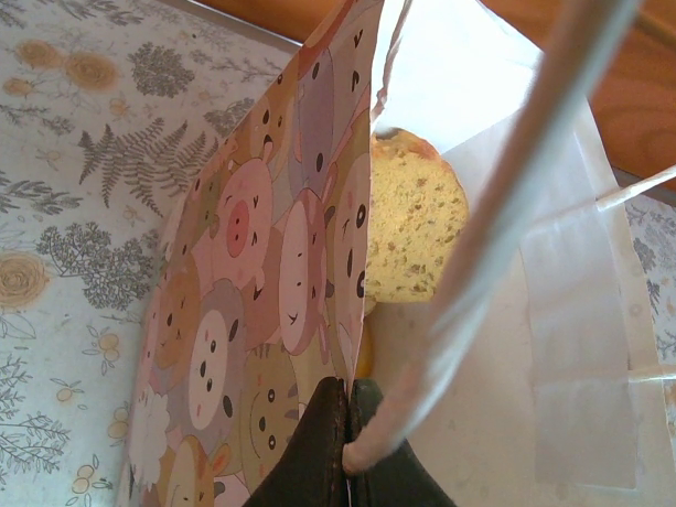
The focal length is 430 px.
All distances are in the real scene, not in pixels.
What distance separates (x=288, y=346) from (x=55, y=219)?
29.4cm

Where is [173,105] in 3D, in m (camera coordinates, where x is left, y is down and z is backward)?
(0.153, -0.138, -0.397)

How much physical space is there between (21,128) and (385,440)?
39.1 centimetres

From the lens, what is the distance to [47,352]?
29.2cm

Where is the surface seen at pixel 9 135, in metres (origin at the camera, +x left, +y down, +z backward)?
(0.254, -0.092, -0.328)

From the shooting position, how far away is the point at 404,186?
8.07 inches

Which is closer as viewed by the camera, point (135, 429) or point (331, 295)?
point (331, 295)

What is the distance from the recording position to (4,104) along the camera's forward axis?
1.094 ft

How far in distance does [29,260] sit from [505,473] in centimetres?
32.9

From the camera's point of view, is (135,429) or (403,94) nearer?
(403,94)

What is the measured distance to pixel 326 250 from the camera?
103 mm

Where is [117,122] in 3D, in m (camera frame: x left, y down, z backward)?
(0.190, -0.113, -0.368)

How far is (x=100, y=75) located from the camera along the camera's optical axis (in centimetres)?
37.6

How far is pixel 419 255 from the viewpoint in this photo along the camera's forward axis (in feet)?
0.73

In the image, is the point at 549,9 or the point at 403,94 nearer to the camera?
the point at 403,94

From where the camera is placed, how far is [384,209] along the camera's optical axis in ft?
0.68

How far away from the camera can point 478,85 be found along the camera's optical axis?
192mm

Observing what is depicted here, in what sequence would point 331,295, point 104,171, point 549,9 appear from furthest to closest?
1. point 549,9
2. point 104,171
3. point 331,295

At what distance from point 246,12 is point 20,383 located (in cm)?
42.9

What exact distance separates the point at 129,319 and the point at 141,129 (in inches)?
6.64

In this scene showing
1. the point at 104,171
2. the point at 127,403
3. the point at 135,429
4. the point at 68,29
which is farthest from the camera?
the point at 68,29

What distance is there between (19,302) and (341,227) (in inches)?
11.71

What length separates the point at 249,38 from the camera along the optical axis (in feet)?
1.54
